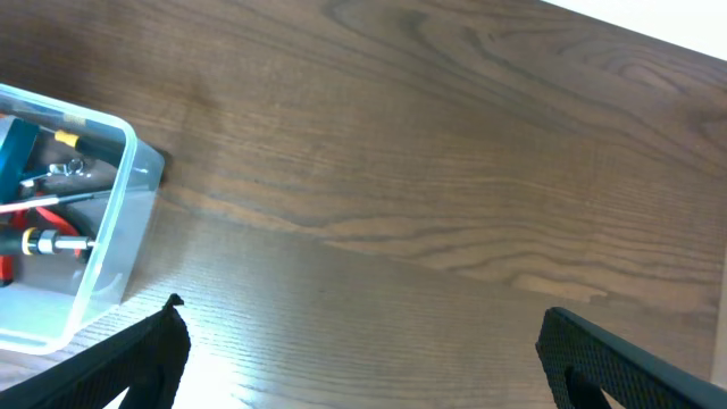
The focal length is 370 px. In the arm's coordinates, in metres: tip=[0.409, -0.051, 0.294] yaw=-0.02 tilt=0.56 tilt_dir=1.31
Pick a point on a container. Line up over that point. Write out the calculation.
Container: pixel (64, 293)
Going straight down, the gripper lands at: (319, 266)
Error right in the picture ≈ -0.252 m
Error up in the picture ≈ -0.027 m
Picture right, in the arm's axes = (cos(yaw), sin(yaw)) = (cos(-0.02), sin(-0.02)) = (1.000, -0.020)
Picture up, in the arm's axes = (-sin(yaw), cos(yaw)) = (0.020, 1.000)
Move = error right × picture right + error up × picture up = -0.252 × (1.000, -0.020) + (-0.027) × (0.020, 1.000) = (-0.253, -0.022) m
Goal = tip + move = (0.409, -0.051) + (-0.253, -0.022) = (0.156, -0.073) m
Distance to move = √((-0.253)² + (-0.022)²) = 0.254 m
Lined up already (within 0.02 m)? 0.254 ≥ 0.02, so no
